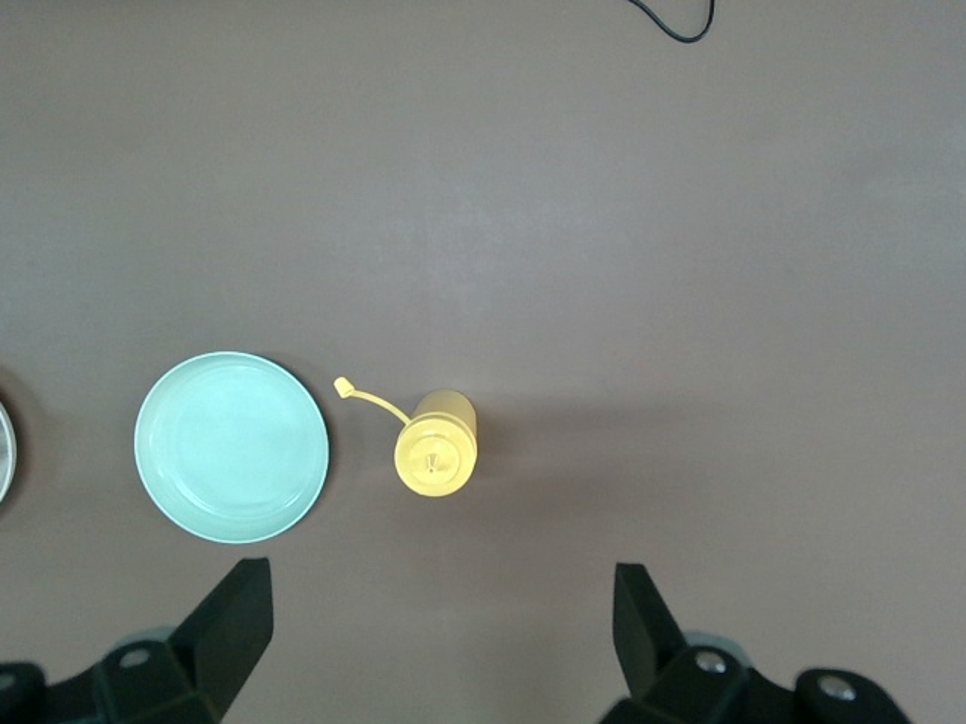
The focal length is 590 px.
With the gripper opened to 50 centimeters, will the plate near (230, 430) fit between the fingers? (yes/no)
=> yes
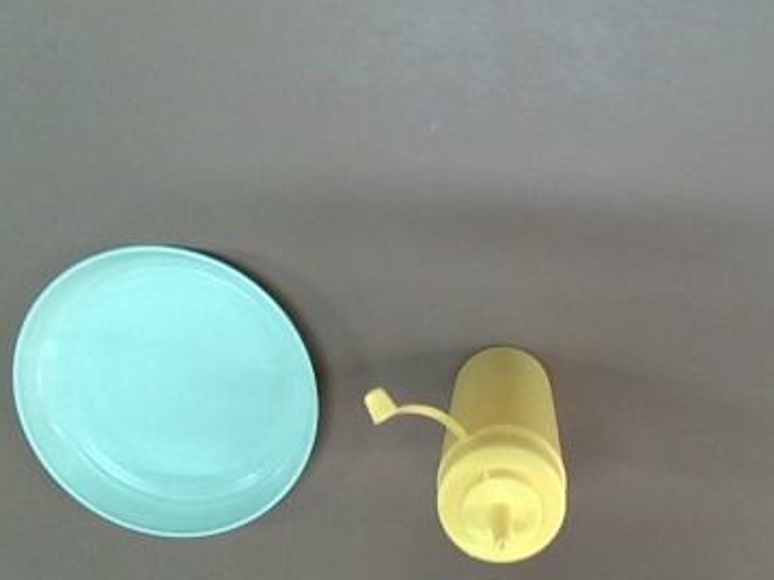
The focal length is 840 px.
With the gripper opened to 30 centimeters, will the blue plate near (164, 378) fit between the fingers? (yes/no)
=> yes
